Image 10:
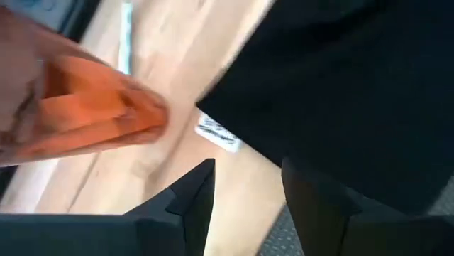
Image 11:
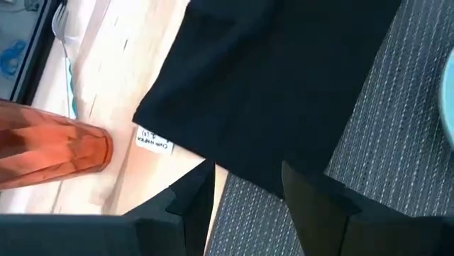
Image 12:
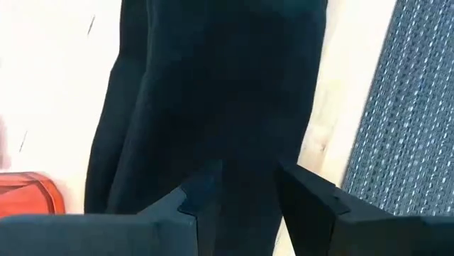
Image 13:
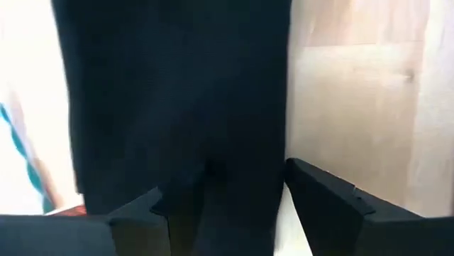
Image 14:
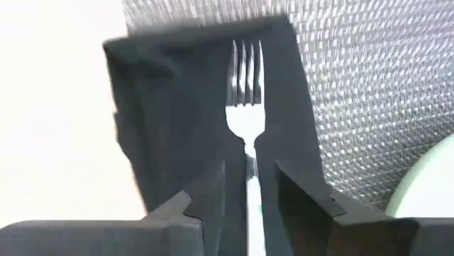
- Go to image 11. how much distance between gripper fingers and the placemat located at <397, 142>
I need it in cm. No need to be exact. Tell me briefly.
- Around 19 centimeters to the placemat located at <397, 142>.
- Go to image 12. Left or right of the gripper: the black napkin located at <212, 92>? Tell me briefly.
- Left, I think.
